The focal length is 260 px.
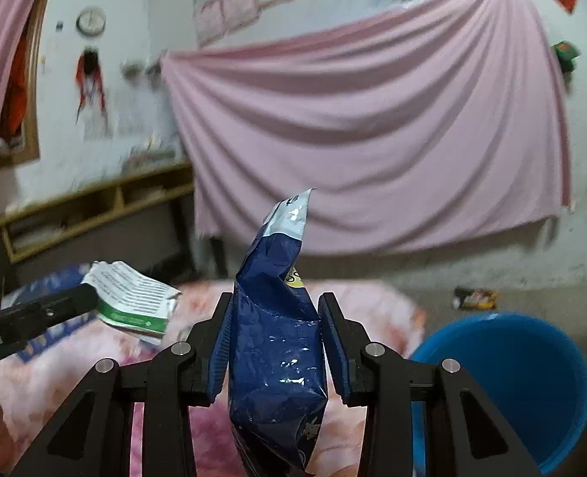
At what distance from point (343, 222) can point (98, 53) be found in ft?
5.16

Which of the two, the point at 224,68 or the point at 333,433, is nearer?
the point at 333,433

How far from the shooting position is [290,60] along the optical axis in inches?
34.99

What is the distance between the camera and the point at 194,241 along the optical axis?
153.8 cm

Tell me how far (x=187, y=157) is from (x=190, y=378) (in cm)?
132.8

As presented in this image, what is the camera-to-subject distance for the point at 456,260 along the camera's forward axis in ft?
3.23

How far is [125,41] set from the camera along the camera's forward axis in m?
0.97

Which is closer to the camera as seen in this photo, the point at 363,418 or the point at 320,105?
the point at 363,418

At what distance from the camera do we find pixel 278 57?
900mm

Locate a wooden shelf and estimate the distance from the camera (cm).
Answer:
(85, 212), 86.0 cm

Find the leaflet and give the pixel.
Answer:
[130, 301]

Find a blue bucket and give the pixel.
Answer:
(518, 378)

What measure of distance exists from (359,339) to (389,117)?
96.6 centimetres

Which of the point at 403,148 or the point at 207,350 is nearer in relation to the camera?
the point at 207,350

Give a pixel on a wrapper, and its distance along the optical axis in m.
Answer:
(474,298), 0.920 m

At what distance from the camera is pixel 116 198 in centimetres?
84.6

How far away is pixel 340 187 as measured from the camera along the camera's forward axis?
3.315ft

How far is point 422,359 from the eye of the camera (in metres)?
0.27

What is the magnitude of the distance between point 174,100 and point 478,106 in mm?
1373

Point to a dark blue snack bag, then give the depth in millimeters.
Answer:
(276,357), 89 millimeters

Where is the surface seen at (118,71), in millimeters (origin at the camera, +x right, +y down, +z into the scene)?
(-970, -944, 996)

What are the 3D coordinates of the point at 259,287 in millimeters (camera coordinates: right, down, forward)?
(-14, 21, 109)
